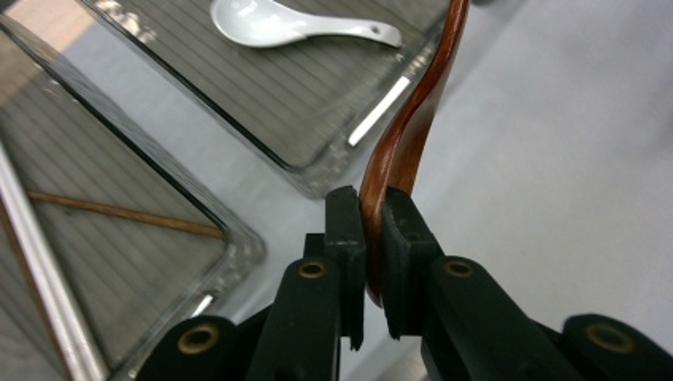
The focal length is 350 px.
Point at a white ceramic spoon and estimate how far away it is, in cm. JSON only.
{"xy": [297, 26], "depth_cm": 24.7}
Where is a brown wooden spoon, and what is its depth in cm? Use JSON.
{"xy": [413, 119], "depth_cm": 9.8}
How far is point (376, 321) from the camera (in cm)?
21.6
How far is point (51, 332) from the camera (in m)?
0.217
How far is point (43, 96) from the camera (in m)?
0.265
